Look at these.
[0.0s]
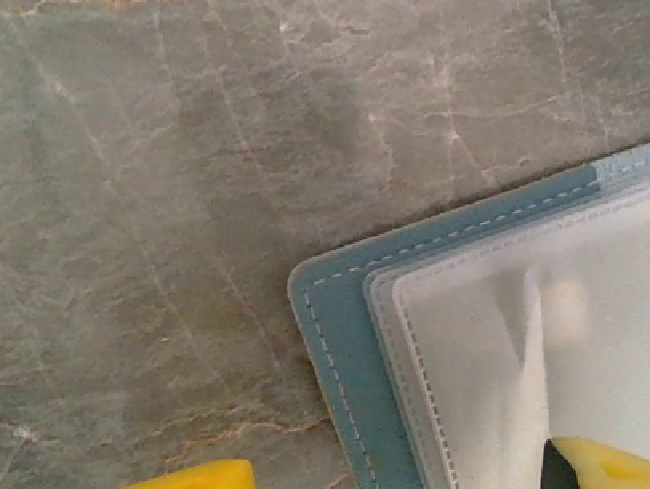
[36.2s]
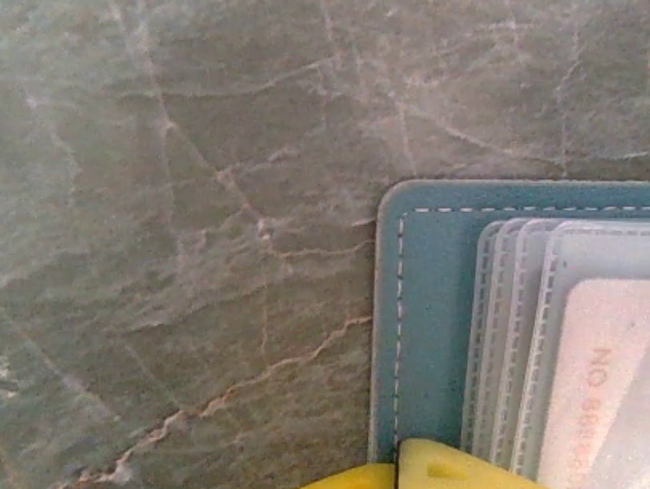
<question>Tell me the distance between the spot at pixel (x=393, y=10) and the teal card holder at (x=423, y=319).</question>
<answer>about 42mm</answer>
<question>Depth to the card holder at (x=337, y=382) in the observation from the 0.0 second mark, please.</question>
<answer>about 115mm</answer>
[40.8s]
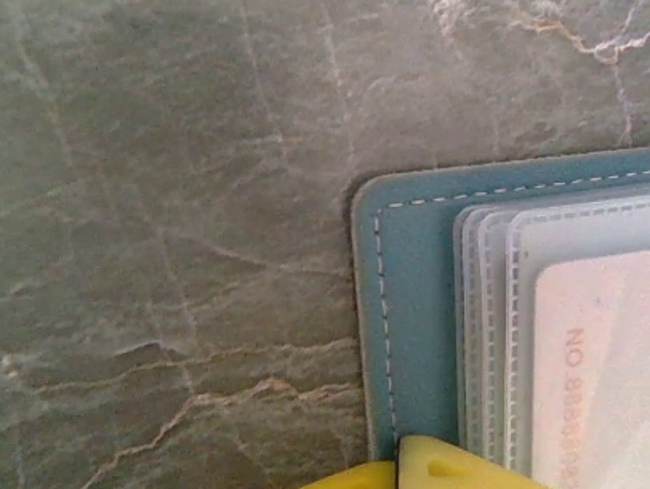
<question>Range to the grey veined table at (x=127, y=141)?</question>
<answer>about 77mm</answer>
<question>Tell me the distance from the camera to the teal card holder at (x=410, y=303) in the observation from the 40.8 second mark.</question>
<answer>about 87mm</answer>
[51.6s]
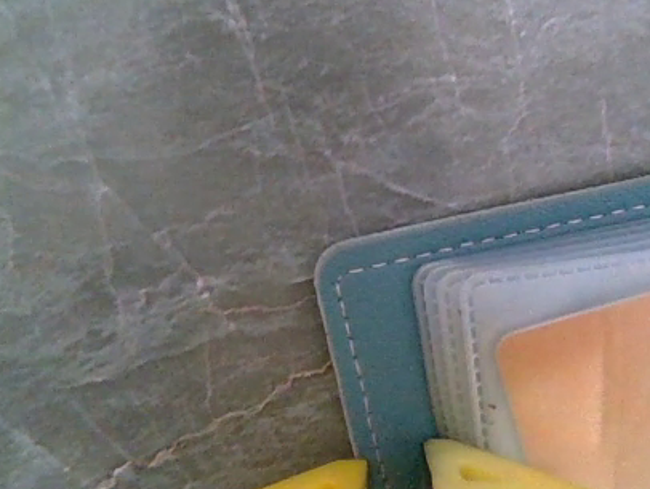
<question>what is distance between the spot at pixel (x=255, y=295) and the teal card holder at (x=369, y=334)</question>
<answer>about 16mm</answer>
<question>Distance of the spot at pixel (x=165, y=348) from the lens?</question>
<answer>about 87mm</answer>
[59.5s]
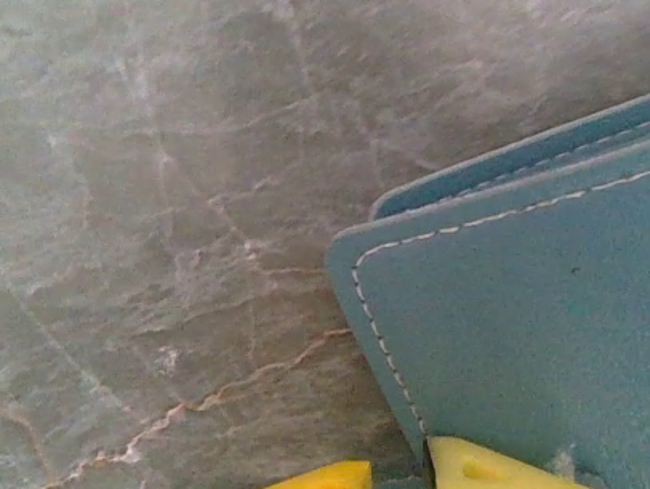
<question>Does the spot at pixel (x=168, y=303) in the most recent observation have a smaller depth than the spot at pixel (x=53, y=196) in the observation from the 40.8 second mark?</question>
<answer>no</answer>
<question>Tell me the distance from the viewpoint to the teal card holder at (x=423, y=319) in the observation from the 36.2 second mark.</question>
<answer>about 89mm</answer>
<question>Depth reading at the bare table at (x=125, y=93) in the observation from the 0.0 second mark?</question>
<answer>about 104mm</answer>
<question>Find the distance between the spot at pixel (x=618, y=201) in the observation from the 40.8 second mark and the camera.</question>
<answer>about 86mm</answer>
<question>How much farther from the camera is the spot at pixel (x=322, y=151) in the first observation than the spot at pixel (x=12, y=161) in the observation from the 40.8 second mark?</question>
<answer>33mm</answer>
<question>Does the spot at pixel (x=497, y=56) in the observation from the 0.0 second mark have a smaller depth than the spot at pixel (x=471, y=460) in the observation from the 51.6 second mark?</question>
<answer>no</answer>
